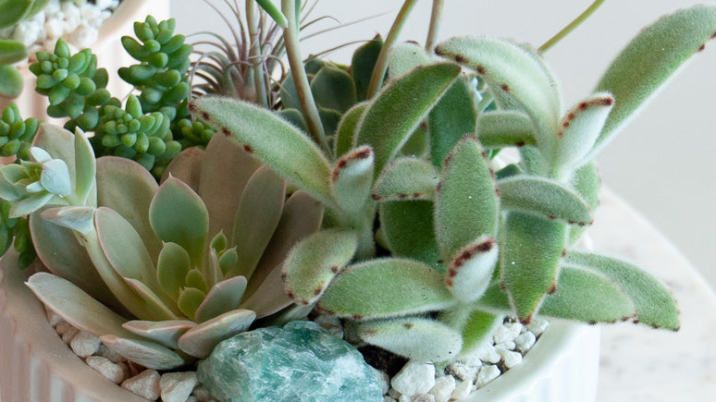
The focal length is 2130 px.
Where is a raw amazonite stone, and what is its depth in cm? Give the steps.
Pixel: (290, 378)
Edge pixels: (198, 372), (380, 385)
Size in pixels = sqrt((380 - 198)^2 + (385 - 372)^2) = 182 px
Physical size ≈ 6.1 cm
Depth = focal length * physical size / size in pixels = 2130 * 6.1 / 182 = 71.4 cm
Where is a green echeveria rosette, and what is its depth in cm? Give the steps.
Pixel: (162, 249)
Edge pixels: (34, 244), (313, 230)
Size in pixels = sqrt((313 - 34)^2 + (244 - 230)^2) = 279 px
Physical size ≈ 10.0 cm
Depth = focal length * physical size / size in pixels = 2130 * 10.0 / 279 = 76.3 cm
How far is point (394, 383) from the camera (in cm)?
73.0
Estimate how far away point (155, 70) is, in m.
0.81
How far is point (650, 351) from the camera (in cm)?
104.7
